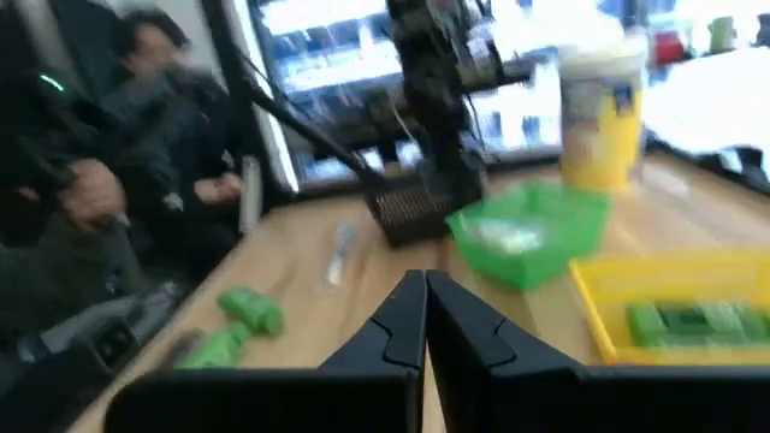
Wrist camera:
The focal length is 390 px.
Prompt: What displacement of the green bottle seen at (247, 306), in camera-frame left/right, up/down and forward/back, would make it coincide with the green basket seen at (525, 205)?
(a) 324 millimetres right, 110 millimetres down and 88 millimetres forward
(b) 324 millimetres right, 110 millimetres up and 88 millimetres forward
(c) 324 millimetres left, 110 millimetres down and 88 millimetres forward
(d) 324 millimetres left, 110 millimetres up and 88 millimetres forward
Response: b

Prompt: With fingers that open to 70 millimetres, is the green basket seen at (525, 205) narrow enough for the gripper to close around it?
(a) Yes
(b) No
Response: b

